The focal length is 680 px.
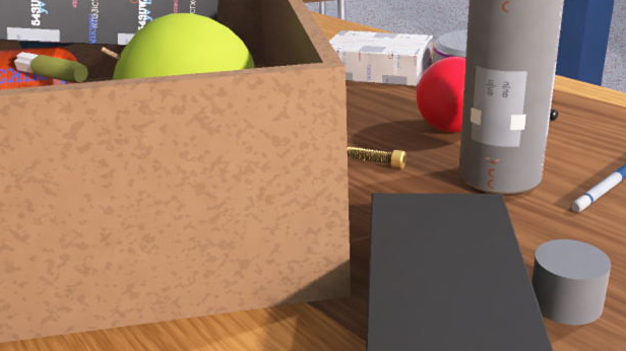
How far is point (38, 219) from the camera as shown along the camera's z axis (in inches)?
11.63

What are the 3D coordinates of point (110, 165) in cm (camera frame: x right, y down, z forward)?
(-8.6, -0.4, 28.9)

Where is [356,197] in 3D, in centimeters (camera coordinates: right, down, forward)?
(2.8, 1.4, 43.2)

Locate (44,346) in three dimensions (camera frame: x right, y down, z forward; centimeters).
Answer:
(-12.5, 8.0, 31.7)

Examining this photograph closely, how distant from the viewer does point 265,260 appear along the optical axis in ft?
1.057

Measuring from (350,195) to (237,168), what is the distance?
0.486ft

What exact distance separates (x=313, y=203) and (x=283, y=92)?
2.21 inches

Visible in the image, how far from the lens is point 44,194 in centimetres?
29.1

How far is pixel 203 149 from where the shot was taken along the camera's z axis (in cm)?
29.2

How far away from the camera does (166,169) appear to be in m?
0.294

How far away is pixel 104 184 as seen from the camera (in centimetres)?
29.3

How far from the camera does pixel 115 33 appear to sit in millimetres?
472

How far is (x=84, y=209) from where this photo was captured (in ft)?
0.973

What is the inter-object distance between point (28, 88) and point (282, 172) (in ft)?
0.361

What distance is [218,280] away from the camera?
1.060 feet

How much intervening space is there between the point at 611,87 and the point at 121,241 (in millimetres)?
2624

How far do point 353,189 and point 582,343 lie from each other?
0.183m
